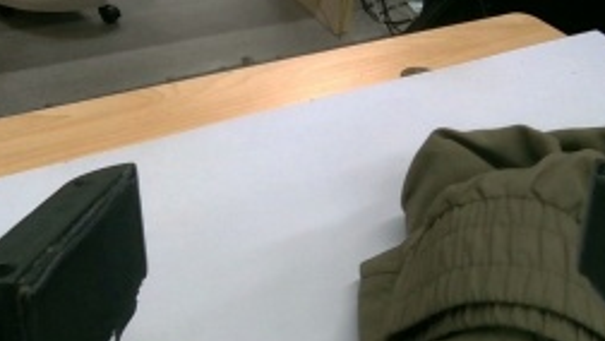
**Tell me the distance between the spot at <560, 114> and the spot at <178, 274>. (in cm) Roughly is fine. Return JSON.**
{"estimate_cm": 37}

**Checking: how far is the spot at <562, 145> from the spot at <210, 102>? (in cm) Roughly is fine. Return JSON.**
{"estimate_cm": 30}

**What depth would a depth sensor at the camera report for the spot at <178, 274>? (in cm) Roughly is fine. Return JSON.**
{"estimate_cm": 31}

